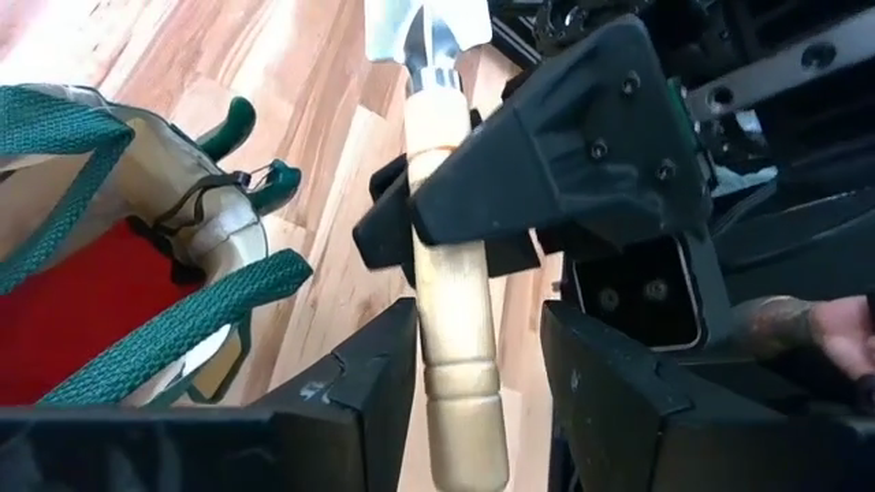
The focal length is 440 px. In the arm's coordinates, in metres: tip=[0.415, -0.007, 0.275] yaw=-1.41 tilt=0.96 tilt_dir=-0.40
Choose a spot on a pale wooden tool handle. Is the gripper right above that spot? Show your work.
Pale wooden tool handle: at (466, 416)
Spot straight below the gripper: (222, 403)
Offset right in the image: about -0.008 m (measured in the arm's xy plane; from this camera angle, the point appears right of the landing spot)
Offset up in the image: about -0.021 m
Image right, in the arm's axes = (cos(yaw), sin(yaw)) = (cos(-1.41), sin(-1.41)) = (0.160, -0.987)
Image up, in the arm's axes = (-sin(yaw), cos(yaw)) = (0.987, 0.160)
Move = offset right * image right + offset up * image up = -0.008 * (0.160, -0.987) + (-0.021) * (0.987, 0.160) = (-0.022, 0.005) m
New position = tip + move = (0.415, -0.007) + (-0.022, 0.005) = (0.393, -0.002) m
Length of the move = sqrt((-0.022)^2 + 0.005^2) = 0.023 m
Lined up (within 0.02 m)? 0.023 >= 0.02, so no
